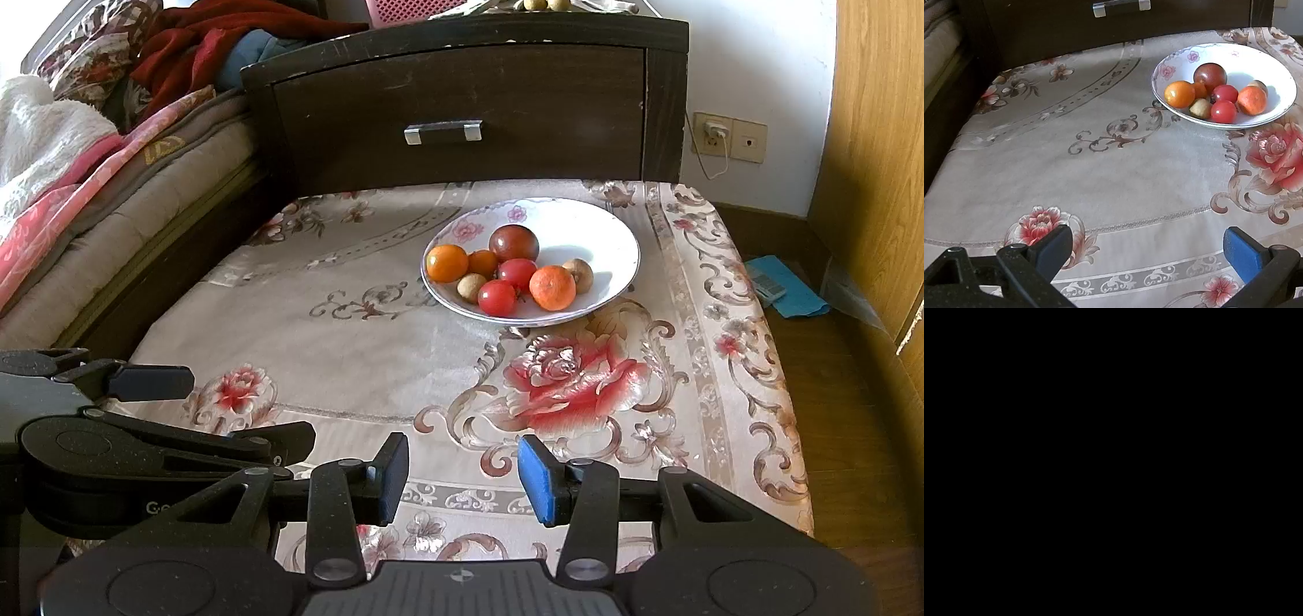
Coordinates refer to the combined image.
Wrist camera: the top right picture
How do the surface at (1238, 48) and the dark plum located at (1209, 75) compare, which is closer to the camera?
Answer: The dark plum located at (1209, 75), by the look of it.
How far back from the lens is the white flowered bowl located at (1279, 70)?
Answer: Roughly 323 mm.
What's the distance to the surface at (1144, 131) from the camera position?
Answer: It's roughly 338 mm from the lens.
